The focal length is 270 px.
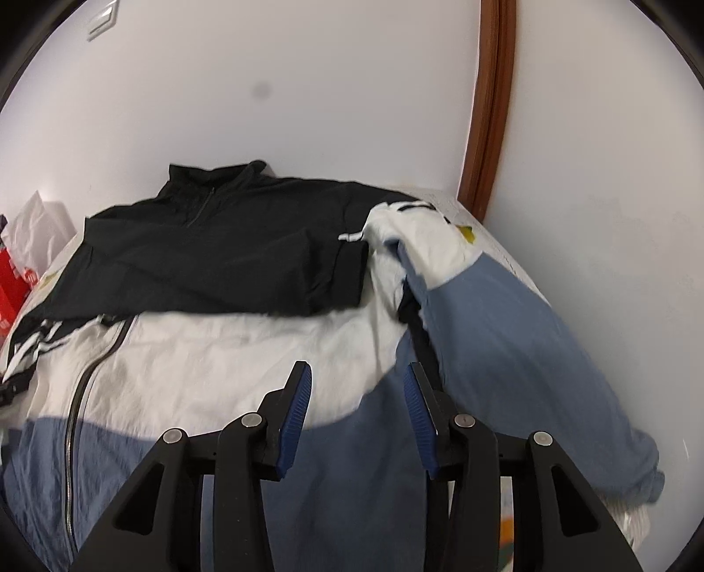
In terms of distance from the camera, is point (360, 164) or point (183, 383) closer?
point (183, 383)

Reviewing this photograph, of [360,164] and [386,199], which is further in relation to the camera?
[360,164]

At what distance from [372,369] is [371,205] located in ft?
0.905

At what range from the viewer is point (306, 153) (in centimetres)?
45.7

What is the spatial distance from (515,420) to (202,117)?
0.629 metres

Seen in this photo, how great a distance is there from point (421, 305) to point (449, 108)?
44.8 cm

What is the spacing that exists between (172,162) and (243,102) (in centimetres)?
19.0

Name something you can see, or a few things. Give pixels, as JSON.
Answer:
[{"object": "white wall", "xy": [594, 220]}, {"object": "black jacket", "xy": [229, 255]}]

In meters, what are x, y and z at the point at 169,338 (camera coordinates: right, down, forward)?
(-0.177, 0.038, 0.210)

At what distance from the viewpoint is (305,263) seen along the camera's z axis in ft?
0.793

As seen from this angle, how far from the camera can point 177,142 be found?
378 millimetres

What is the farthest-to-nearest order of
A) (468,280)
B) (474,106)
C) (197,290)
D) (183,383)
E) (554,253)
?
(474,106)
(554,253)
(468,280)
(197,290)
(183,383)

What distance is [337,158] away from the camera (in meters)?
0.473

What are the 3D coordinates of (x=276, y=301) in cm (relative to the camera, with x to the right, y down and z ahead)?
(-7.0, 0.3, 22.9)

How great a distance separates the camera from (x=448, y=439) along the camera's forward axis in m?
0.070

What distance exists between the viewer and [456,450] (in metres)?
0.068

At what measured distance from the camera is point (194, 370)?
190 millimetres

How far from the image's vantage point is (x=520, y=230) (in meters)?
0.433
